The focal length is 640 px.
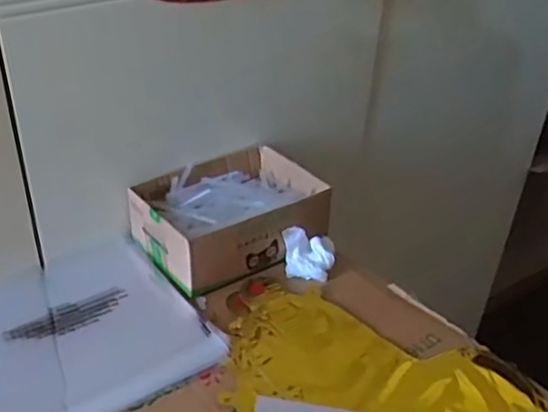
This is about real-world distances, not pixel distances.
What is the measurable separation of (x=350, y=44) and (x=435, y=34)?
1.564ft

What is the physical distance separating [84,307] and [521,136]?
0.952 metres

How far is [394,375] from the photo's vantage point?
0.573 meters

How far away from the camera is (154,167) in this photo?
28.73 inches

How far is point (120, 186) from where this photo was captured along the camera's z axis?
0.721 m

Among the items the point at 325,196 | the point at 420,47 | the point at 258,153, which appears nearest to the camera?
the point at 325,196

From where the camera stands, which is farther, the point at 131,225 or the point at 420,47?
the point at 420,47

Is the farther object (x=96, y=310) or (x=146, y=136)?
(x=146, y=136)

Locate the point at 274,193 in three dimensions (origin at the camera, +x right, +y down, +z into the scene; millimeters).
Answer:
(1, -14, 739)

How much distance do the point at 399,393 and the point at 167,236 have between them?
0.858ft

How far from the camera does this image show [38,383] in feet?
1.763

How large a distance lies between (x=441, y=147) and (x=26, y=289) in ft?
3.024

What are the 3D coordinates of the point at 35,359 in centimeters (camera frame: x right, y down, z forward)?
(-21.3, 13.7, 55.9)

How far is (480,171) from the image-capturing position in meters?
1.316

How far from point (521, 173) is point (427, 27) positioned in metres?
0.346

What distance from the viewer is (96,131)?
70.9 centimetres

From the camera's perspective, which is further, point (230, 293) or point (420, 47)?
point (420, 47)

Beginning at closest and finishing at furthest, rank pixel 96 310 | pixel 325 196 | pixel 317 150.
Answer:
pixel 96 310
pixel 325 196
pixel 317 150

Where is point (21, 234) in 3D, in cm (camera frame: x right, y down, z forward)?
(-27.7, 3.1, 68.8)

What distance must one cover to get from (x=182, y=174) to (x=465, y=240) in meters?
0.824

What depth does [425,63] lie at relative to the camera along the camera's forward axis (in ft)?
4.148

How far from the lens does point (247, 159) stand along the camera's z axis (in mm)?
770

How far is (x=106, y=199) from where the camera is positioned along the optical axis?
2.345ft
